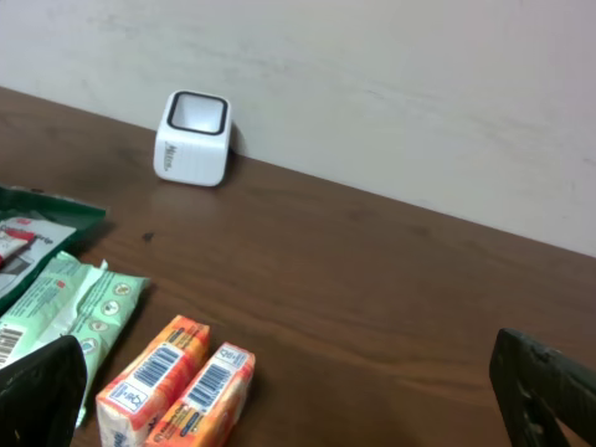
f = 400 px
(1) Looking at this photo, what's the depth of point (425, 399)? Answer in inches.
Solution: 12.2in from the camera.
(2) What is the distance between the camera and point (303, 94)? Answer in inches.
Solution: That's 22.5in.
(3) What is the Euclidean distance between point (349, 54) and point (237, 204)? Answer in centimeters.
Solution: About 25.0cm, straight-line.
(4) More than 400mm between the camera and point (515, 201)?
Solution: Yes.
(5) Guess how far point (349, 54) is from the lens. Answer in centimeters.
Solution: Approximately 53.7cm.
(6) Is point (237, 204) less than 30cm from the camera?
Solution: No.
